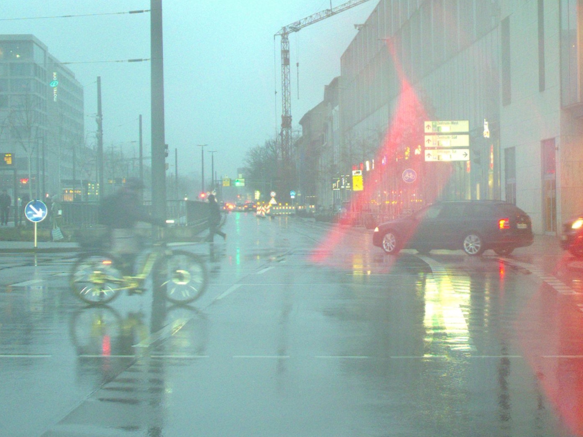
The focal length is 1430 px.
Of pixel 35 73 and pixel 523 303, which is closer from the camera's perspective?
pixel 35 73

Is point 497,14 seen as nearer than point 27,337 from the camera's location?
No

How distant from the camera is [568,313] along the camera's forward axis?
183ft

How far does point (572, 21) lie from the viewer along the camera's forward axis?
50.6 meters

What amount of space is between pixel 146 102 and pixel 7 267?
232 inches

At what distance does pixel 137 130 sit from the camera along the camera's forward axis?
131 feet

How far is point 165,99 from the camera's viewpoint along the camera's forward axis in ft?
150

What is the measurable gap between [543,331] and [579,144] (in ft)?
29.1

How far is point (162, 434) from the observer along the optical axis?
8.94 meters

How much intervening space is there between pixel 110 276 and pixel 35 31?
2166cm

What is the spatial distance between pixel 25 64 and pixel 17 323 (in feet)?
23.1

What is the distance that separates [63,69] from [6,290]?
6.19 metres

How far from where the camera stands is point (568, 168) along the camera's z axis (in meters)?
56.0

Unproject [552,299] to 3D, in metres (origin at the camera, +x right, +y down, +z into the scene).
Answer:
(10.23, 3.16, 55.92)

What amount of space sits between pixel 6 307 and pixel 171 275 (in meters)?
21.4

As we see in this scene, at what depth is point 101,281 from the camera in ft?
61.6

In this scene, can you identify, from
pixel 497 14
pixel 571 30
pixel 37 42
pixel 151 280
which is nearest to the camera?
pixel 151 280

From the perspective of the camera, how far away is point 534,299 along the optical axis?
56.3m

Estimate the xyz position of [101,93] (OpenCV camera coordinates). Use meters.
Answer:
(-5.26, -3.44, 39.74)

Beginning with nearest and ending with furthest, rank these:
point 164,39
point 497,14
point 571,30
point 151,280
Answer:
point 151,280, point 164,39, point 571,30, point 497,14

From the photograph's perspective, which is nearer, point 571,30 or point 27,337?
point 27,337

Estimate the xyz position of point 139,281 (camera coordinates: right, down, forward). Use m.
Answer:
(-1.99, 0.82, 18.83)

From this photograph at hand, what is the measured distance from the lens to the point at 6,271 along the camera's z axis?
129ft
